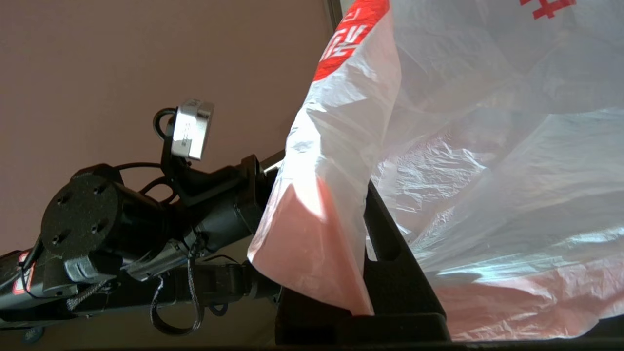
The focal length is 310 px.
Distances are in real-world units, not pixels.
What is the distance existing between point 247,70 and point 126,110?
0.234m

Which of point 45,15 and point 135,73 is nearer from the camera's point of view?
point 45,15

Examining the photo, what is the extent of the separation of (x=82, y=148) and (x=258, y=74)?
342 mm

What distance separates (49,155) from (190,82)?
254 millimetres

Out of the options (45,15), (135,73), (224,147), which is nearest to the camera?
(45,15)

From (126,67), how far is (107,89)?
4.8 centimetres

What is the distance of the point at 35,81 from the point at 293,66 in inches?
17.41

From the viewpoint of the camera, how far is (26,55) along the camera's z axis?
1.439 feet

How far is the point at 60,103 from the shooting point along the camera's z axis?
0.481 metres

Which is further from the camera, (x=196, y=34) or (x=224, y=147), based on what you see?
(x=224, y=147)

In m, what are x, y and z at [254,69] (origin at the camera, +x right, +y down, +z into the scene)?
(-0.119, -0.216, 0.641)

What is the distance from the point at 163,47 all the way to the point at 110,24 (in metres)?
0.078

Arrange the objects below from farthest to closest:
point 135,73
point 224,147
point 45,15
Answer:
point 224,147 > point 135,73 > point 45,15

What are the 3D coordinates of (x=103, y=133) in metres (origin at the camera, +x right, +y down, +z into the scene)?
(-0.354, -0.072, 0.528)

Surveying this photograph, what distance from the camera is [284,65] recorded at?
0.675m

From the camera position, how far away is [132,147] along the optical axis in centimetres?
56.3

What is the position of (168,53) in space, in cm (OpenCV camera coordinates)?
(-24.9, -21.2, 54.1)

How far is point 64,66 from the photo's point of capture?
18.38 inches

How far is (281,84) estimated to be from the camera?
2.253 feet

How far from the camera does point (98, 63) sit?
48.9 centimetres

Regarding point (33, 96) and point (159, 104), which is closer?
point (33, 96)

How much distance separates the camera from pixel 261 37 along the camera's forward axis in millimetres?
622

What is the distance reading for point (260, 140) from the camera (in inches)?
28.01
